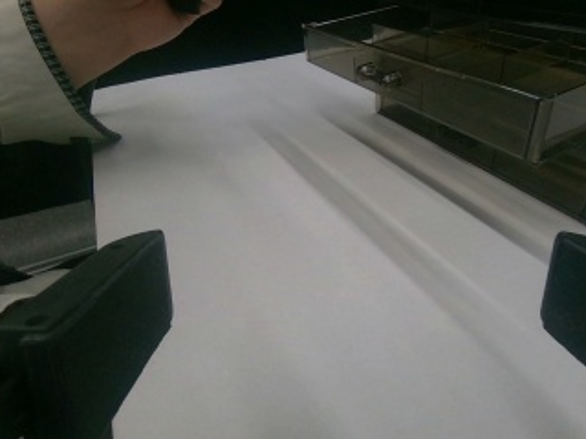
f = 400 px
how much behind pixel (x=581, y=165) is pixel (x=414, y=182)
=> 2.7 inches
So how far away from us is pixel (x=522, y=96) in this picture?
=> 6.6 inches
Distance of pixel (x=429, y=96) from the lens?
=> 8.6 inches
